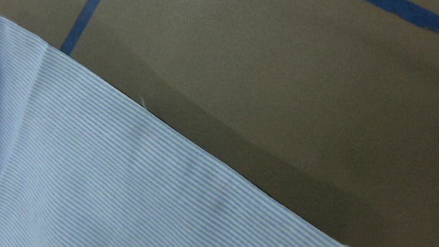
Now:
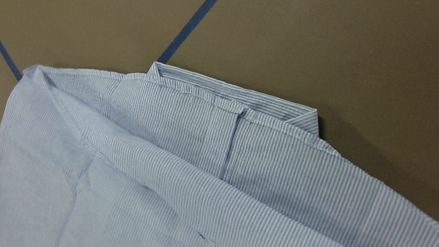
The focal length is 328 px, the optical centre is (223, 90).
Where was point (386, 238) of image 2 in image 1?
out of view
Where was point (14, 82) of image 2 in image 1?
out of view
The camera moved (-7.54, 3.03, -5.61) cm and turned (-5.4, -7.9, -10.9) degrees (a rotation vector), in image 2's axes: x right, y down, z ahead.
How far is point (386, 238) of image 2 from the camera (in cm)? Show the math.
Same point in image 1: out of view, so can't triangulate
Depth by eye ≈ 22.3 cm
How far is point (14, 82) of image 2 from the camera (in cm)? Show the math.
Same point in image 1: out of view, so can't triangulate
Depth by eye ≈ 42.7 cm
